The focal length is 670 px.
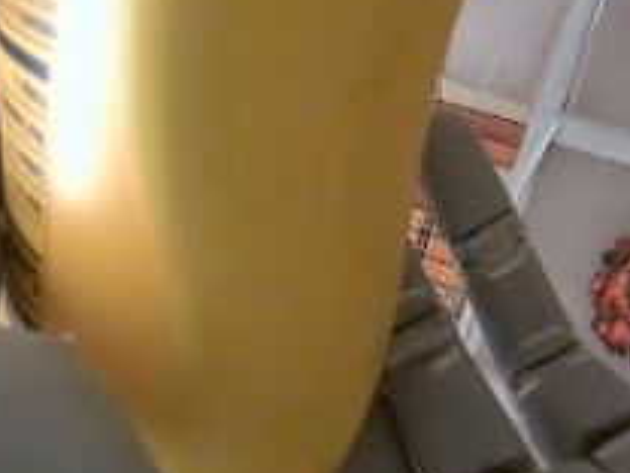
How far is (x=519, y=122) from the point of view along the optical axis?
19.19 inches

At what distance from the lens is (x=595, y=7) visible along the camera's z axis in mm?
468

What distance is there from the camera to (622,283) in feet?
1.568

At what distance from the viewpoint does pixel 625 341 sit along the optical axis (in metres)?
0.480
